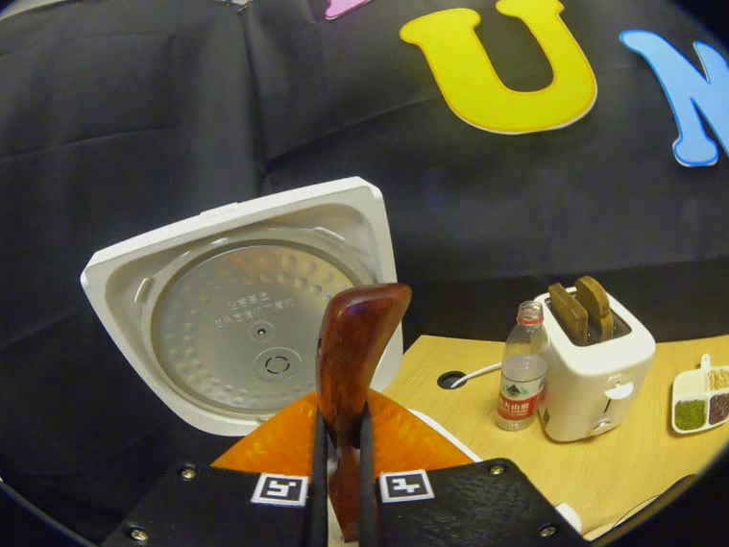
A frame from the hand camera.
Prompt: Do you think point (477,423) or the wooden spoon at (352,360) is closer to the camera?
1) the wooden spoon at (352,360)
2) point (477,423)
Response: 1)

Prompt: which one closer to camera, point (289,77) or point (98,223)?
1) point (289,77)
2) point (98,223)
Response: 2)

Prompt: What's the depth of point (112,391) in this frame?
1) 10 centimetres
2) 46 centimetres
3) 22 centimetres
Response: 2)

